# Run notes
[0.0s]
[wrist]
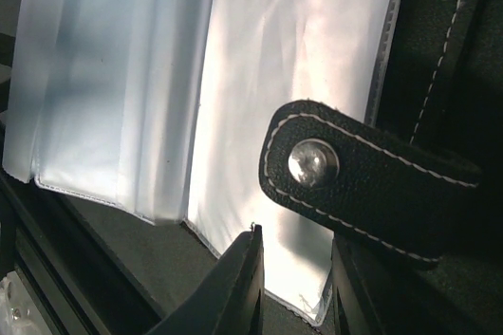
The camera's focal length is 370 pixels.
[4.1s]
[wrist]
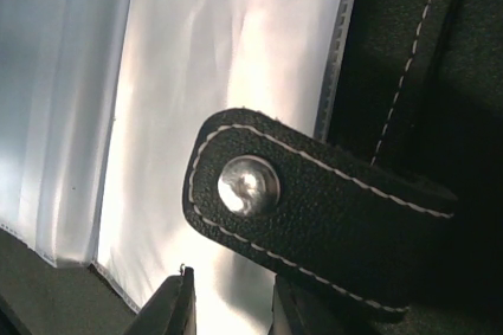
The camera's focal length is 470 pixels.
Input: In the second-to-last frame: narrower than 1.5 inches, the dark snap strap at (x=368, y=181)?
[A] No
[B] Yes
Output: [B]
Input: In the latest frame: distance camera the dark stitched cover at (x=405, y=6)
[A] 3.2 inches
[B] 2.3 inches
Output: [A]
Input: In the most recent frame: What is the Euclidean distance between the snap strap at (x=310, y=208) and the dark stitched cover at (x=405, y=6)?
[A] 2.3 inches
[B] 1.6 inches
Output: [B]
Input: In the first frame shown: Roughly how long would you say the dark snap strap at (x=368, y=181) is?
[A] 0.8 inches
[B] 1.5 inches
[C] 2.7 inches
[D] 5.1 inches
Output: [B]
